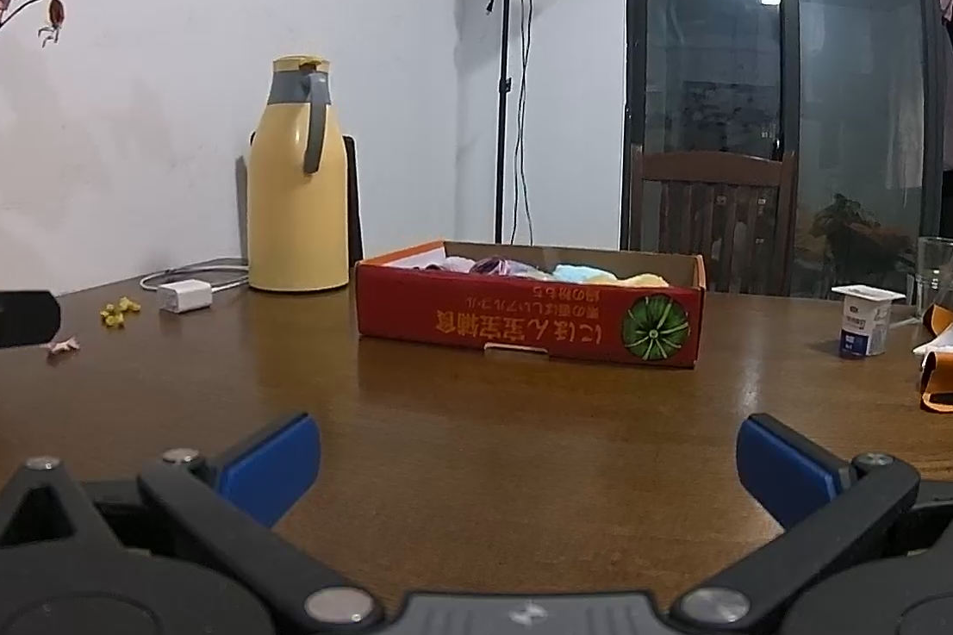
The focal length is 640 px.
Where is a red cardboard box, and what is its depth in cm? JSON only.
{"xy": [439, 308], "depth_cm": 58.1}
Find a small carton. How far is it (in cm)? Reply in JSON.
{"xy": [865, 304], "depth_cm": 57.3}
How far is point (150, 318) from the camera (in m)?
0.628
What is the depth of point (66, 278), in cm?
73.1
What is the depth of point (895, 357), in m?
0.564
